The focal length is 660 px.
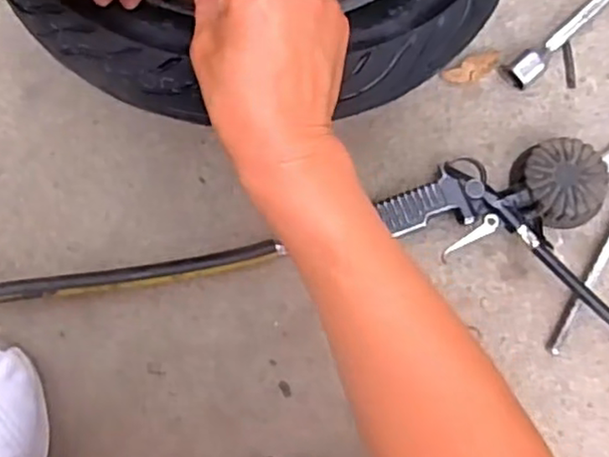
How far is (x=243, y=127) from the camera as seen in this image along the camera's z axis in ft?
1.03

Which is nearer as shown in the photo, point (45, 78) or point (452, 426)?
point (452, 426)

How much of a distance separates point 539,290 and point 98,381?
0.38 meters

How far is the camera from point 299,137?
1.054 feet

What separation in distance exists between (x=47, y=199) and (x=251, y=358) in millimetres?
218

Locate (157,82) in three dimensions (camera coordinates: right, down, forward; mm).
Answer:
(-83, -82, 360)

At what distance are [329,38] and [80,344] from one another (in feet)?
1.19

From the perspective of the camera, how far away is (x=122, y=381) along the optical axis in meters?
0.56

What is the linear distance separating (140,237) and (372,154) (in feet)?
0.69

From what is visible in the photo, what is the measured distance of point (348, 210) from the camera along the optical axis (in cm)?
32.9

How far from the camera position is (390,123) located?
580 millimetres

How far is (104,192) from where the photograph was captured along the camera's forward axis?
0.56m

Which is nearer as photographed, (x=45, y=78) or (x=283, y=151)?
(x=283, y=151)

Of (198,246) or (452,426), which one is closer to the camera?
(452,426)

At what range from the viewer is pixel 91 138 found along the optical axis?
1.809 feet

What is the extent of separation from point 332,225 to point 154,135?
28.4 centimetres

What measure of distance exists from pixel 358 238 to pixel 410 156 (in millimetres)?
273

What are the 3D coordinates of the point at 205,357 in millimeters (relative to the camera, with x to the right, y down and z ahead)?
(-84, 105, 570)

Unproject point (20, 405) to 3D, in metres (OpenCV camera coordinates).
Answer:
(-0.218, 0.133, 0.517)

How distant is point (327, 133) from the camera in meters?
0.33

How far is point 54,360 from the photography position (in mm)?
558
